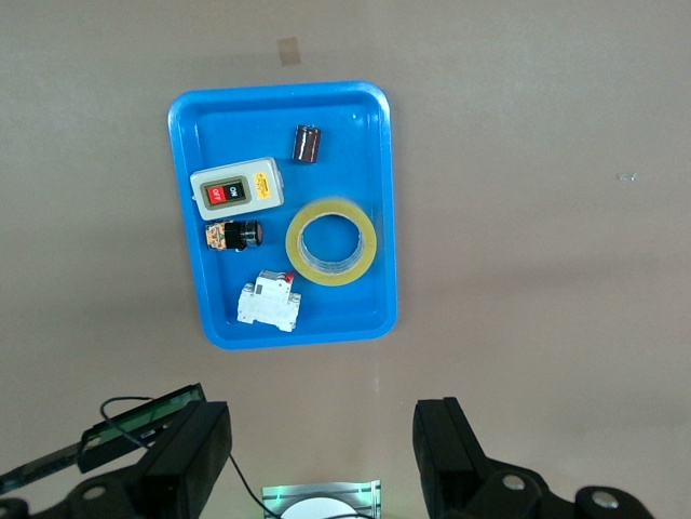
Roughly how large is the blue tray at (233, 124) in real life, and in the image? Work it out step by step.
Actual size: about 33.0 cm
Opposite edges: (276, 86), (295, 344)
Size in the image = sqrt((295 - 276)^2 + (344 - 86)^2) = 259 px
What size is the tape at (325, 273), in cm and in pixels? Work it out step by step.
Actual size: about 11.1 cm
Opposite edges: (286, 242), (376, 242)
Size in the image = 376 - 286 = 90 px
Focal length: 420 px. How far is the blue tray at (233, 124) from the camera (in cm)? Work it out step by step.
Distance = focal length * actual size / size in the image = 420 * 33.0 / 259 = 53.5 cm
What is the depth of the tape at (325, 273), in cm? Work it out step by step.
Distance = focal length * actual size / size in the image = 420 * 11.1 / 90 = 51.8 cm
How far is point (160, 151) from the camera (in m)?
0.526
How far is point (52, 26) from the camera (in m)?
0.481
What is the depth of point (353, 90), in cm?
49.2
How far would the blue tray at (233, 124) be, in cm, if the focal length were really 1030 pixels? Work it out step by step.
Distance = focal length * actual size / size in the image = 1030 * 33.0 / 259 = 131.2 cm
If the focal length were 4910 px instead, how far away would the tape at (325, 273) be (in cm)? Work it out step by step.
Distance = focal length * actual size / size in the image = 4910 * 11.1 / 90 = 605.6 cm
